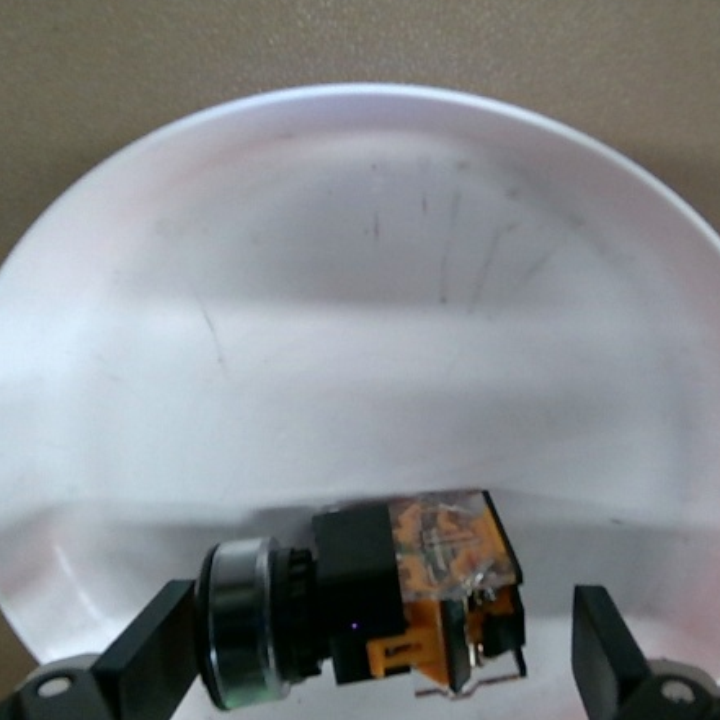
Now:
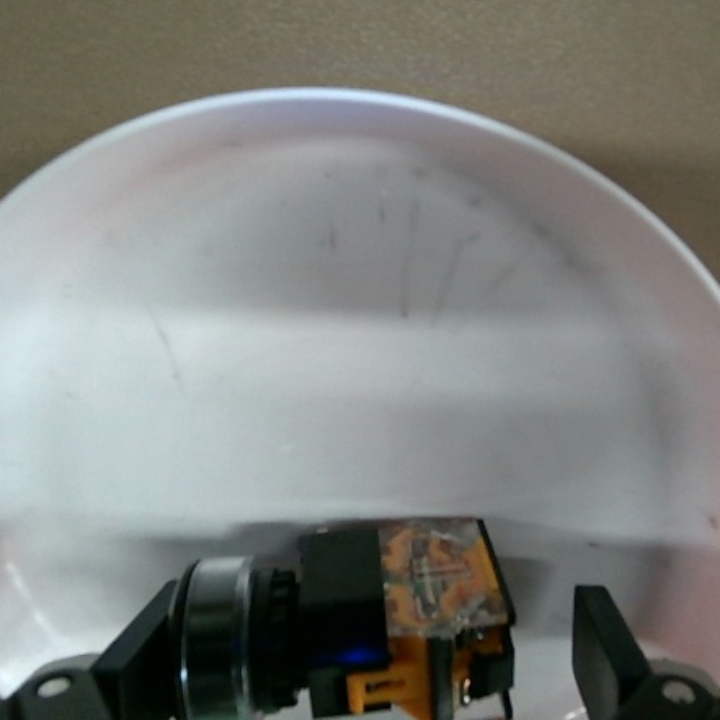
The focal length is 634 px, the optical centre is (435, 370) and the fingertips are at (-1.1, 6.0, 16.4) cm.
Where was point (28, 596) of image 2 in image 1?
[73, 577]
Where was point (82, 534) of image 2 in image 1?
[125, 514]
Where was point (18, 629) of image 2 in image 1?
[65, 609]
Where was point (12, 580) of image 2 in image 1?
[58, 561]
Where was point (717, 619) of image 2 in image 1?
out of view
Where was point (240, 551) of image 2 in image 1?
[262, 531]
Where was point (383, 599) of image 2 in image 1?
[396, 569]
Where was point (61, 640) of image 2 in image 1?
[103, 620]
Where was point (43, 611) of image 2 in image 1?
[87, 591]
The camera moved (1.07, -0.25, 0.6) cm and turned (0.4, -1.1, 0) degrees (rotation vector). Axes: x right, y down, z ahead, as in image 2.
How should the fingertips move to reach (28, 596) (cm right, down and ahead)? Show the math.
Same point in image 1: (73, 577)
Lens distortion: small
Without the rotation = (73, 577) rotated by (-0.4, 1.1, 0) degrees = (88, 580)
Shift in x = 88 - 28 = 60 px
Pixels from centre = 88 - 435 = -347 px
Depth = (focal length × move right - pixels from centre × move ahead) / shift = (634 × 1.07 - (-347) × 0.6) / 60 = (678.38 - (-208.2)) / 60 = 886.58 / 60 = 14.8 cm
Right of the camera ≈ -9.6 cm
Down from the camera ≈ 5.4 cm
Offset = (right, down, depth) - fingertips = (-9.6, 5.4, 14.8) - (-1.1, 6.0, 16.4) = (-8.5, -0.6, -1.6) cm
Between the fingers? no
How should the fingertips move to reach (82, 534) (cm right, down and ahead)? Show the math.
Same point in image 1: (125, 514)
Lens distortion: small
Without the rotation = (125, 514) rotated by (-0.4, 1.1, 0) degrees = (139, 517)
Shift in x = 139 - 82 = 57 px
Pixels from centre = 139 - 435 = -296 px
Depth = (focal length × move right - pixels from centre × move ahead) / shift = (634 × 1.07 - (-296) × 0.6) / 57 = (678.38 - (-177.6)) / 57 = 855.98 / 57 = 15.0 cm
Right of the camera = (x - centre x) × depth / focal length = (82 - 435) × 15.0 / 634 = -8.4 cm
Down from the camera = (y - centre y) × depth / focal length = (534 - 370) × 15.0 / 634 = 3.9 cm
Offset = (right, down, depth) - fingertips = (-8.4, 3.9, 15.0) - (-1.1, 6.0, 16.4) = (-7.3, -2.1, -1.4) cm
Between the fingers? no
